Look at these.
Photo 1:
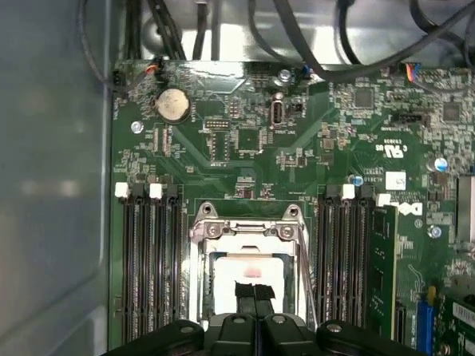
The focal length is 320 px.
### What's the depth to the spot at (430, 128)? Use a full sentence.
The distance from the camera to the spot at (430, 128) comes out to 20.9 cm.

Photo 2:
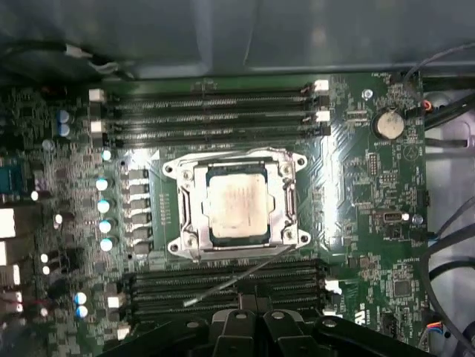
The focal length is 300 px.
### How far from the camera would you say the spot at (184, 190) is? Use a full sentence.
The z-distance from the camera to the spot at (184, 190) is 20.7 cm.

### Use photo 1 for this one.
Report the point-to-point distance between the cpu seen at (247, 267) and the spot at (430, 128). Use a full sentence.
The segment joining the cpu seen at (247, 267) and the spot at (430, 128) has a length of 15.1 cm.

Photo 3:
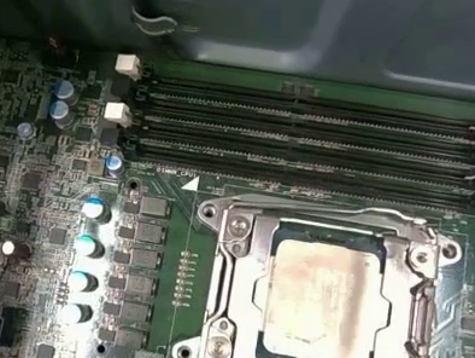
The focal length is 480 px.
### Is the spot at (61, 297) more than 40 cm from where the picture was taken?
No

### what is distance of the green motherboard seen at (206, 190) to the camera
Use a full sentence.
The camera sees the green motherboard seen at (206, 190) at a depth of 19.6 cm.

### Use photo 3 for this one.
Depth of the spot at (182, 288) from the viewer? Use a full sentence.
Relative to the camera, the spot at (182, 288) sits at a depth of 18.5 cm.

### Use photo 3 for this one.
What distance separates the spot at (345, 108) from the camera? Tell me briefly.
The spot at (345, 108) is at a depth of 20.5 cm.

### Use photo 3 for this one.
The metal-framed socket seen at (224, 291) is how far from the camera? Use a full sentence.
Judging by eye, the metal-framed socket seen at (224, 291) is 18.2 cm from the camera.

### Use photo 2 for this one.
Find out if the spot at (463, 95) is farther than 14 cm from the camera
Yes

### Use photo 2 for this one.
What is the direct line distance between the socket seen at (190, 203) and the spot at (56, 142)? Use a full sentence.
The direct distance between the socket seen at (190, 203) and the spot at (56, 142) works out to 10.4 cm.

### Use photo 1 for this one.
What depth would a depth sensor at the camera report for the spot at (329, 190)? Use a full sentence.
From the lens, the spot at (329, 190) is about 20.3 cm away.

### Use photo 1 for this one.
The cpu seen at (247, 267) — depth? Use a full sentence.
From the lens, the cpu seen at (247, 267) is about 20.0 cm away.

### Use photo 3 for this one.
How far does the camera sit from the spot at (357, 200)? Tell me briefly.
The spot at (357, 200) sits 19.6 cm from the camera.

